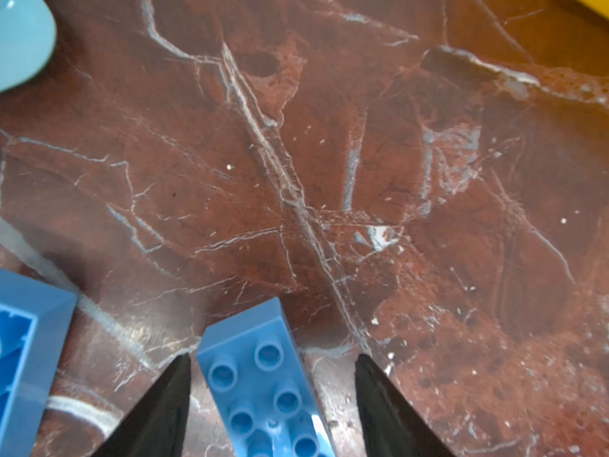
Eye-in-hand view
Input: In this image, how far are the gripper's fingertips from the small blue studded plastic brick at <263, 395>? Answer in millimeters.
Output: 7mm
